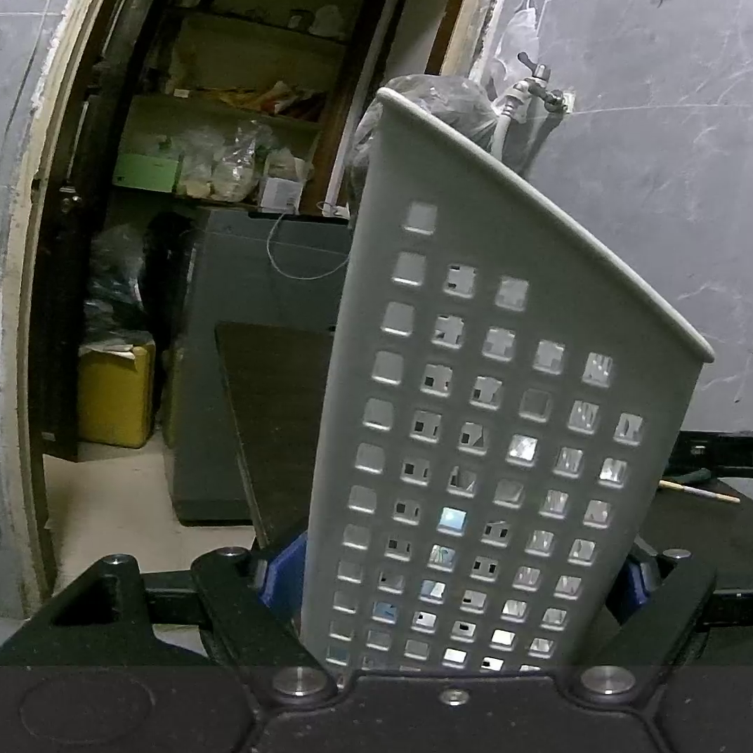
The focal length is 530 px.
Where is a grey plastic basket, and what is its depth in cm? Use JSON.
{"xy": [513, 383], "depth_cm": 9.9}
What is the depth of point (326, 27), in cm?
169.9
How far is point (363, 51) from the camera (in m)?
1.745
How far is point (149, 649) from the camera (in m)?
0.061
